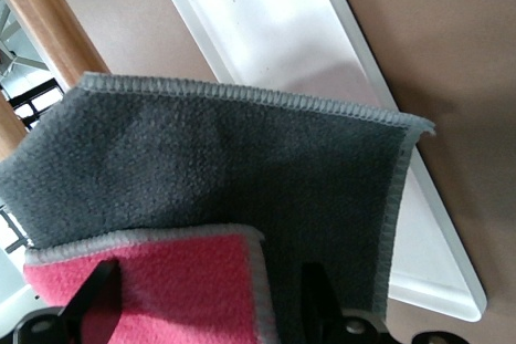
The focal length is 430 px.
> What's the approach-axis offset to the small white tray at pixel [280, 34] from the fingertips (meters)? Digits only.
0.049
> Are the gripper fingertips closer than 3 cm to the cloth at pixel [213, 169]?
No.
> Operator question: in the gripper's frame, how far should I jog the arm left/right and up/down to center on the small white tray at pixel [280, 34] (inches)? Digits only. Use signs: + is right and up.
[1.2, 3.8]
